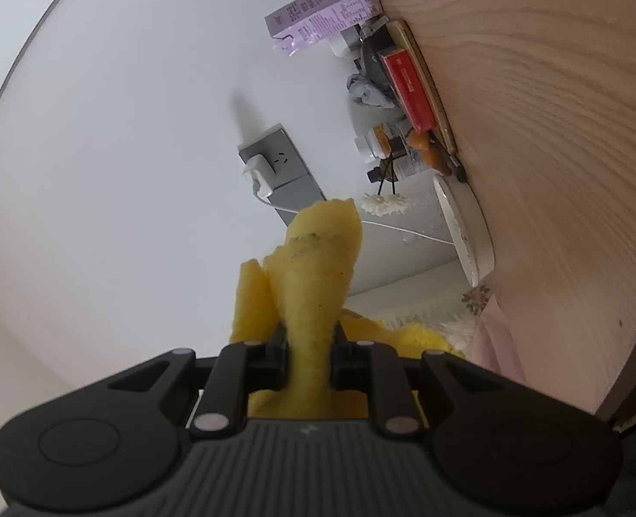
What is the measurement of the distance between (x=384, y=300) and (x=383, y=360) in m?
0.538

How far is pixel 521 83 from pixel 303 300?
0.400ft

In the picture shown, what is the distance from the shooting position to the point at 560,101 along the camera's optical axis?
0.073 meters

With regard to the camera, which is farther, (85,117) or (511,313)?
(85,117)

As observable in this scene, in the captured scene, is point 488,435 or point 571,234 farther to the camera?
point 571,234

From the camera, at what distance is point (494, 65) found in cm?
10.9

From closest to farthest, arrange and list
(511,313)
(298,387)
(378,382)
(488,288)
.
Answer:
(378,382) < (298,387) < (511,313) < (488,288)

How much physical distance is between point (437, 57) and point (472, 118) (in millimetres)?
53

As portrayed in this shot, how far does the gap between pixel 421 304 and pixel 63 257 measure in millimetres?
867

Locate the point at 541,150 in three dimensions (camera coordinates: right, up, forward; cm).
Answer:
(9.4, 4.4, 10.6)

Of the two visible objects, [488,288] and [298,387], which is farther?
[488,288]

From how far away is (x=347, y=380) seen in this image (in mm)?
91

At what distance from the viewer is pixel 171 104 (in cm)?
44.1

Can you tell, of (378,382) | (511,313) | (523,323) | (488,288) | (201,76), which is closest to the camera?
(378,382)

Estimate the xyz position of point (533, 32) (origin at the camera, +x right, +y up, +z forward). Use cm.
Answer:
(6.8, 6.9, 6.5)

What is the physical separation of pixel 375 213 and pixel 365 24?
0.784 ft

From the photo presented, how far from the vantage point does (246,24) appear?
14.31 inches

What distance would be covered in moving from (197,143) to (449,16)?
45.8 centimetres

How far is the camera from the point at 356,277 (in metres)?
0.642

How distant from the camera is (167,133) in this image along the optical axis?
474mm

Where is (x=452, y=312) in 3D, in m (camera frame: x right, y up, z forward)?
(0.236, -0.094, 0.528)

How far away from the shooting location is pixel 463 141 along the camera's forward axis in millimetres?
249

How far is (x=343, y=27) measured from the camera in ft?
0.912
